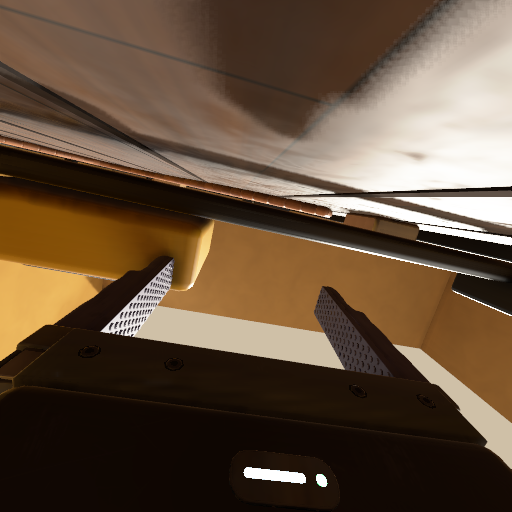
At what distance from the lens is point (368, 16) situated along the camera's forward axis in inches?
1.22

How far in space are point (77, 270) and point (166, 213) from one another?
0.248 feet

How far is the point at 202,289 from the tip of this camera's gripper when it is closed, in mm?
3179

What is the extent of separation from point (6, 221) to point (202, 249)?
5.10 inches

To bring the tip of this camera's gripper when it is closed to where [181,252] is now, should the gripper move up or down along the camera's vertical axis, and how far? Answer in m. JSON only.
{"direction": "up", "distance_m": 0.026}

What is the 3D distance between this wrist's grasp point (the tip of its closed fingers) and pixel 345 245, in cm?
10.8

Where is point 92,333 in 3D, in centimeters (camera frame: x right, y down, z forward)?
(-4.5, 2.1, 6.7)

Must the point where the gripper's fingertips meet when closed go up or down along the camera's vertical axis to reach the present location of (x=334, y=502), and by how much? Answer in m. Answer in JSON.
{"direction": "down", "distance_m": 0.017}

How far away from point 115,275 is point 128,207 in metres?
0.05

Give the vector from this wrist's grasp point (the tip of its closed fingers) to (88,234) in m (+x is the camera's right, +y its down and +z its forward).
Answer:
(-0.109, -0.038, -0.015)

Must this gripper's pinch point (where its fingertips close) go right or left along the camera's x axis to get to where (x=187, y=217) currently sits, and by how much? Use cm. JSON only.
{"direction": "left", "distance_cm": 5.1}

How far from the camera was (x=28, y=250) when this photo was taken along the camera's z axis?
168mm

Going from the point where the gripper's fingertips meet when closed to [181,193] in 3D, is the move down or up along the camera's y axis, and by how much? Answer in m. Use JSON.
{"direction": "up", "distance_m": 0.076}

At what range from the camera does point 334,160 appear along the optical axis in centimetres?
11.0

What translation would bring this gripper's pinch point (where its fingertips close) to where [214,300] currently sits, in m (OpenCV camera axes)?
(-0.554, 0.578, 3.122)

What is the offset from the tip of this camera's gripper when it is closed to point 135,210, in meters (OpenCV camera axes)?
(-0.081, -0.056, -0.006)

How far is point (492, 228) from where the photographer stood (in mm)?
231

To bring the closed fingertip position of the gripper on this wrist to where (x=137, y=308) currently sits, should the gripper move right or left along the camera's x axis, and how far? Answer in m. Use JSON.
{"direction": "left", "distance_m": 0.050}

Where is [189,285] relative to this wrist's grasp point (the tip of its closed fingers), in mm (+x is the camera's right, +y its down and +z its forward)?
(-45, 0, 4)

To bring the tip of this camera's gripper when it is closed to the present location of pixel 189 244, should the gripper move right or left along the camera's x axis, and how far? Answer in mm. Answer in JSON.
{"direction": "left", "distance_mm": 42}
